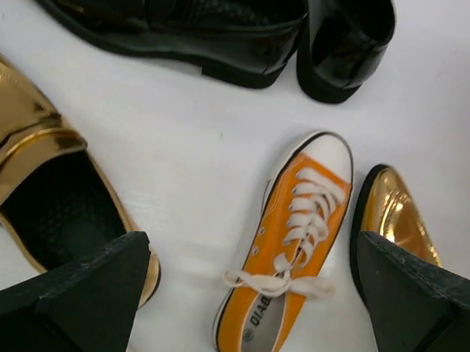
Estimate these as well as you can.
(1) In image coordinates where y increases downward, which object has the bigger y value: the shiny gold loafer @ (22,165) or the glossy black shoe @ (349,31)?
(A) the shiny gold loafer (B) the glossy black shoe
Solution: A
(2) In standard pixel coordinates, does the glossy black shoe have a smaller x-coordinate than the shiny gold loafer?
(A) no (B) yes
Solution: A
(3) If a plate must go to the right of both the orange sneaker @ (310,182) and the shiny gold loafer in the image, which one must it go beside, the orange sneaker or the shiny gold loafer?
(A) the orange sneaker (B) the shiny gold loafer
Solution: A
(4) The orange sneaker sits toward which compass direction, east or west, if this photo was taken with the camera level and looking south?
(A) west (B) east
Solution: A
